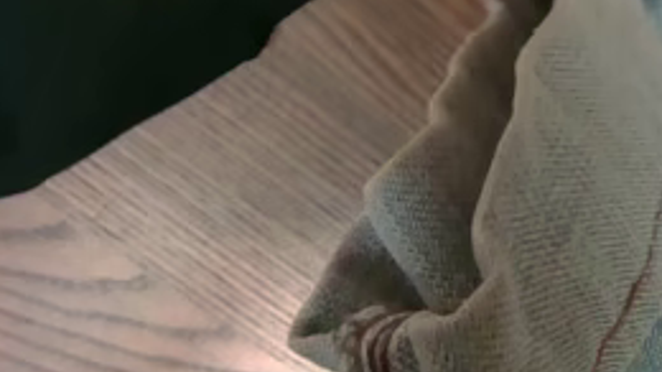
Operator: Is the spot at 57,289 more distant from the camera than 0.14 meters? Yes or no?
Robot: yes
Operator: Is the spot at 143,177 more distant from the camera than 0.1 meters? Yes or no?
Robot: yes
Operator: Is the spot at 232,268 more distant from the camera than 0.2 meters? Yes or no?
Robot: yes
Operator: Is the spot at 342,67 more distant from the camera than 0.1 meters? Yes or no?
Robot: yes
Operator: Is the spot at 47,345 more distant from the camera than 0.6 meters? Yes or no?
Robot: no
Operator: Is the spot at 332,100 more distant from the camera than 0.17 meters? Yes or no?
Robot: yes
